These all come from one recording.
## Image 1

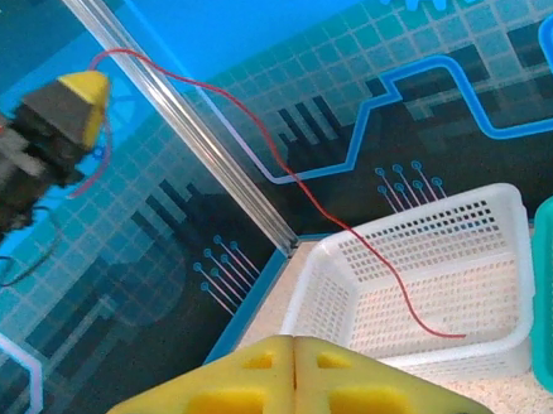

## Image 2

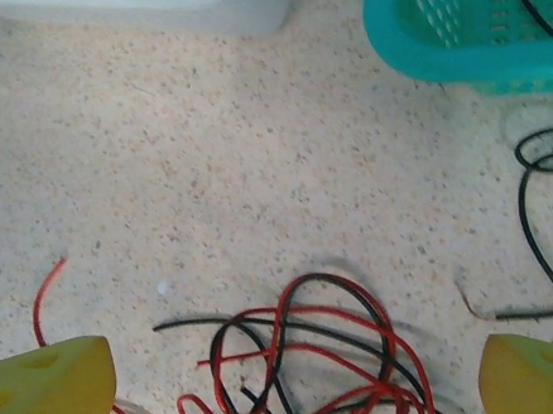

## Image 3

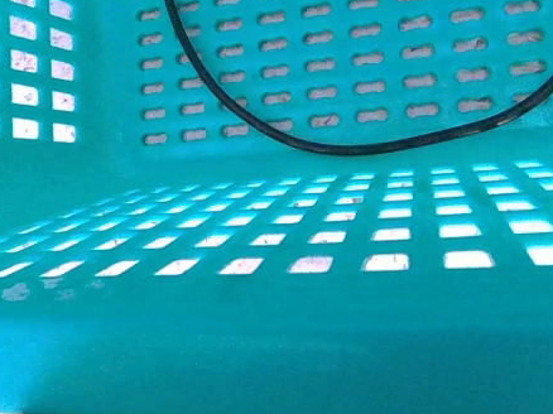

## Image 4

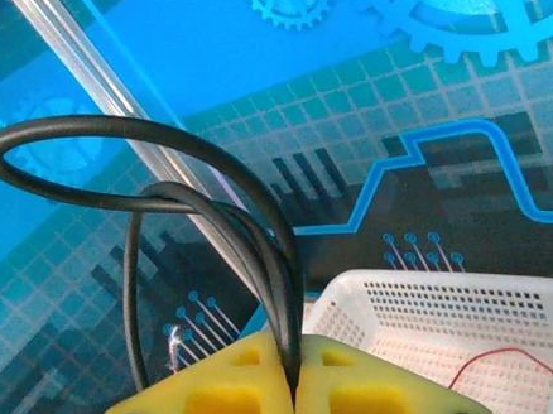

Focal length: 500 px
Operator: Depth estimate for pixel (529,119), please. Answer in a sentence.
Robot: The depth is 0.480m.
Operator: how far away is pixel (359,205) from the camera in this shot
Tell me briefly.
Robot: Somewhere near 0.708m.
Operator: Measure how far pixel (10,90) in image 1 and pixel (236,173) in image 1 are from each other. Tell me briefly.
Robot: Straight line: 0.446m.
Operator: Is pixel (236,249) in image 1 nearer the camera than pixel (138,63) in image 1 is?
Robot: No
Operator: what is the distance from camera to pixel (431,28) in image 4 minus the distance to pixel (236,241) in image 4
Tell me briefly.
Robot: About 0.380m.
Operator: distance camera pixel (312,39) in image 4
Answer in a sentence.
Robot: Pixel (312,39) in image 4 sits about 0.552m away.
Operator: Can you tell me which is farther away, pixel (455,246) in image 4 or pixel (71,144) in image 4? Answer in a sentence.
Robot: I'd go with pixel (71,144) in image 4.
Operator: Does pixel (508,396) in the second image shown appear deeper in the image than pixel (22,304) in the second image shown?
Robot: No
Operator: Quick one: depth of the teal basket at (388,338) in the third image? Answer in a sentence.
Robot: It's 0.050m away.
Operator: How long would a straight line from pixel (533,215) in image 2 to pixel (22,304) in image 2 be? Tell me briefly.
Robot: Roughly 0.348m in a straight line.
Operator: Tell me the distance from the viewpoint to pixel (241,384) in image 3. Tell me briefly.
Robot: Approximately 0.055m.
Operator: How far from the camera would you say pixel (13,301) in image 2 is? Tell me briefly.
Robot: Close to 0.375m.
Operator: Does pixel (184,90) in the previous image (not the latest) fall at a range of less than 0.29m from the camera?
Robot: Yes
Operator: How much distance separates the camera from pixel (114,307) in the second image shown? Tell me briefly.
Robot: Depth: 0.339m.
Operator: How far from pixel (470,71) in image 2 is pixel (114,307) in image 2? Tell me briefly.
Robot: Roughly 0.271m.
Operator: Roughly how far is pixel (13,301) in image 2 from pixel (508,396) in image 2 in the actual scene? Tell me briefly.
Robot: Around 0.376m, point to point.
